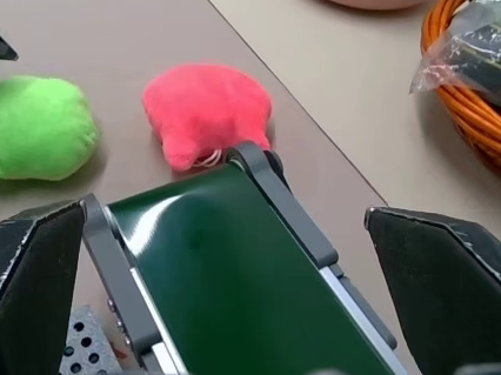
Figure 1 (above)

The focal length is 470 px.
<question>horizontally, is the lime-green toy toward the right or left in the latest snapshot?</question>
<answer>Left.</answer>
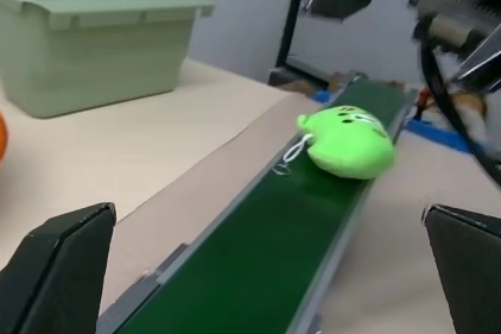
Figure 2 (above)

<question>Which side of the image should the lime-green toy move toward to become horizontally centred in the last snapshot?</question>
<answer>Left.</answer>
